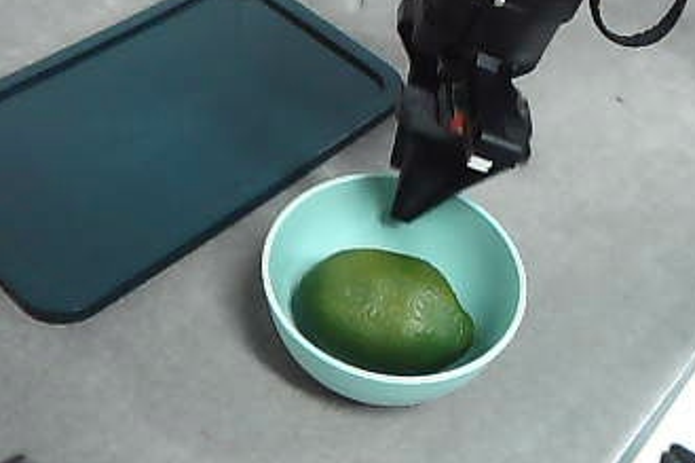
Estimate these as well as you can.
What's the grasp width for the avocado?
5.8 cm
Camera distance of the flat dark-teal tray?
52.4 cm
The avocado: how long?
8.5 cm
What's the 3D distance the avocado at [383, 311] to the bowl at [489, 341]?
5.1 cm
